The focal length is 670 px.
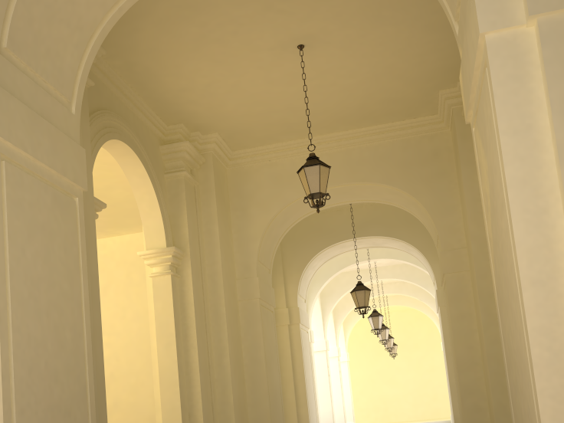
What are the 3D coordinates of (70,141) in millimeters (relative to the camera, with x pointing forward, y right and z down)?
(6408, -1967, -641)

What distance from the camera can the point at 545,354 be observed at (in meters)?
3.98

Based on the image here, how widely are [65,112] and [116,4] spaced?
46.7 inches

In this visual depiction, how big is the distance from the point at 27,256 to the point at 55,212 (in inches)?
26.6

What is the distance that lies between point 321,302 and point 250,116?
15.3 m

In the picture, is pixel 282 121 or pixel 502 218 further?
pixel 282 121

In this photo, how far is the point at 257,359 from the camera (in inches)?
507

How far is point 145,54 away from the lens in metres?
10.2

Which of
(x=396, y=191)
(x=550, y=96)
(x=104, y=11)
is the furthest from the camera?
(x=396, y=191)

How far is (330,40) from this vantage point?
10.4 m

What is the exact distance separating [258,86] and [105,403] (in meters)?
5.95

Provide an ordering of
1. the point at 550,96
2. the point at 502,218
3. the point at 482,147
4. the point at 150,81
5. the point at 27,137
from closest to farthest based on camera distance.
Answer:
the point at 550,96, the point at 502,218, the point at 482,147, the point at 27,137, the point at 150,81

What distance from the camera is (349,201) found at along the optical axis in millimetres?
14708

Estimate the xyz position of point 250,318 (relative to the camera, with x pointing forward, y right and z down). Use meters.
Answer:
(13.14, -0.63, 2.10)

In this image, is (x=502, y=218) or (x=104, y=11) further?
(x=104, y=11)

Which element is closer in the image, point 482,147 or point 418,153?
point 482,147

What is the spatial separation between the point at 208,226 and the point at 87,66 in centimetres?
621

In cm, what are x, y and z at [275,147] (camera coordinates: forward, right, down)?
(1380, -13, -125)

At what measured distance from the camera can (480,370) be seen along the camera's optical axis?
11994mm

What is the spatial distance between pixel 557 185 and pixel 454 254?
338 inches

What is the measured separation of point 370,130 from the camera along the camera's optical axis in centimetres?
1348

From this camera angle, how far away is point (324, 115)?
1278 cm

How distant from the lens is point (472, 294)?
1240 cm
